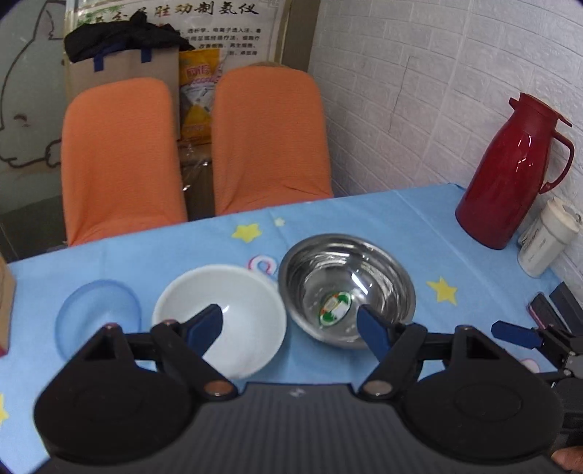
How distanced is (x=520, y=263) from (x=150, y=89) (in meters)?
0.93

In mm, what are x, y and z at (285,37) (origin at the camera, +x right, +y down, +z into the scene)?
(-65, -906, 948)

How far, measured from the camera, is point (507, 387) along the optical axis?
0.05 metres

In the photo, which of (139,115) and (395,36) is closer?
(139,115)

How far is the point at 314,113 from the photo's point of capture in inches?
31.31

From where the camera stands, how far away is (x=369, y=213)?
0.43 m

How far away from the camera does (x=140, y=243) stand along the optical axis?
314mm

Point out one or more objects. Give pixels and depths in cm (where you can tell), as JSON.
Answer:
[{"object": "steel bowl", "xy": [346, 288], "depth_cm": 30.0}, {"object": "red thermos", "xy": [510, 171], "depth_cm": 35.3}, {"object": "clear blue bowl", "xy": [98, 314]}, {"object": "white bowl", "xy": [233, 310], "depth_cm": 26.3}, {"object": "white cup", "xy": [547, 241]}]

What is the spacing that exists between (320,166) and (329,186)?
0.252 ft

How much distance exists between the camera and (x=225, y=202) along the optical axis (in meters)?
0.77

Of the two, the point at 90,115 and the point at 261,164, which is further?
the point at 261,164

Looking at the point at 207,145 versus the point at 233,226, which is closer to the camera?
the point at 233,226

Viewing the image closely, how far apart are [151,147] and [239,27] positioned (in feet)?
2.32

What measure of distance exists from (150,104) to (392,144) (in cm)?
70.0

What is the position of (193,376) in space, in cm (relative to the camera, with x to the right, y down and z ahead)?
(-2.9, 3.6, 6.3)

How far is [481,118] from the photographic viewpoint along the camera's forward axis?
0.47m

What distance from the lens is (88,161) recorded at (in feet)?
1.76

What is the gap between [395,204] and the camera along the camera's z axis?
1.544 ft
